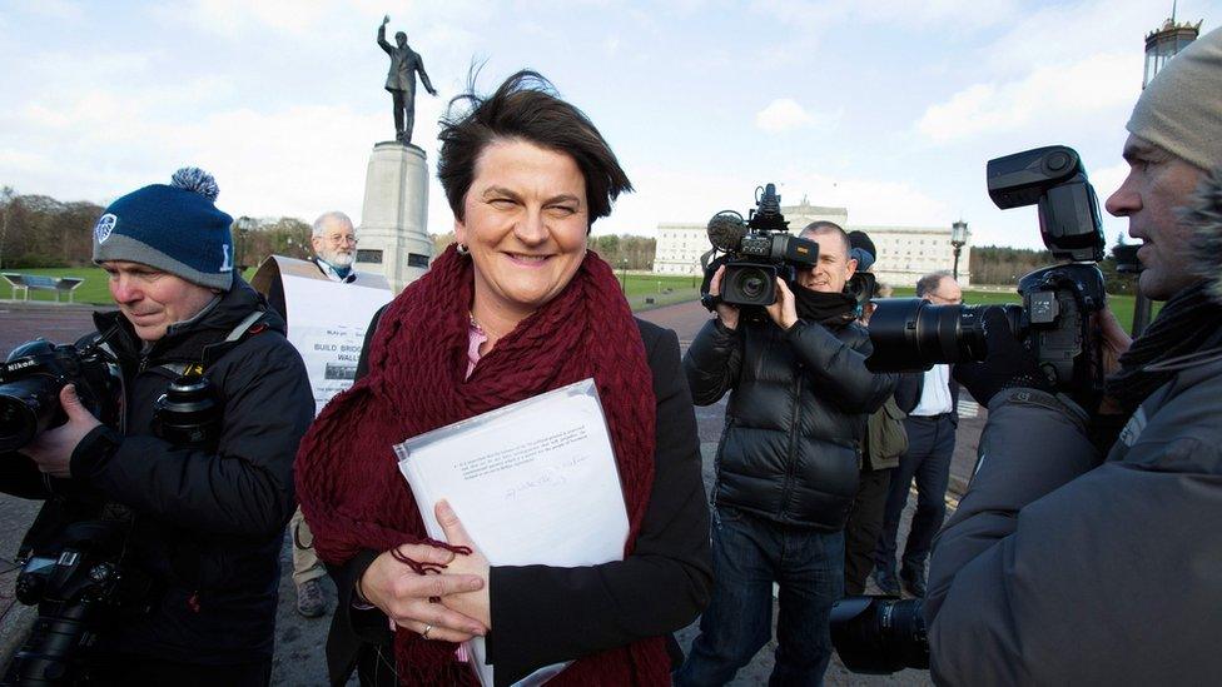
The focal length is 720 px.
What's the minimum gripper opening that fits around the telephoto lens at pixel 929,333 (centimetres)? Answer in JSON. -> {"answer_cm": 8.9}
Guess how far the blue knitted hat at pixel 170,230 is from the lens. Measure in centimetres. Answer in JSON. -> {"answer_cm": 114.2}
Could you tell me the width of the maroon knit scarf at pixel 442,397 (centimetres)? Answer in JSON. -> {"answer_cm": 53.1}
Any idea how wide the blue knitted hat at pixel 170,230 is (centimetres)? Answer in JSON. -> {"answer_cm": 21.6}
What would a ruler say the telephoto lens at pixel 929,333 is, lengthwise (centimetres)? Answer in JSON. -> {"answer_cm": 21.2}
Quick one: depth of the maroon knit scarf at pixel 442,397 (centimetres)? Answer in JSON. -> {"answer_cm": 87.1}
